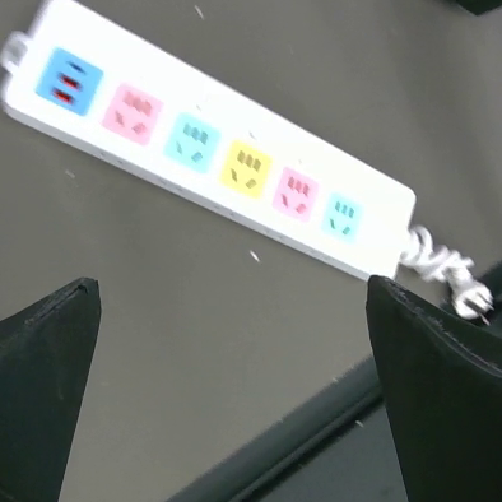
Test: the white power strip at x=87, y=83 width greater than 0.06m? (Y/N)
Y
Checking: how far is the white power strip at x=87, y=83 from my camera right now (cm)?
Somewhere near 30.2cm.
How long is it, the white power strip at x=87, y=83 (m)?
Maybe 0.315m.
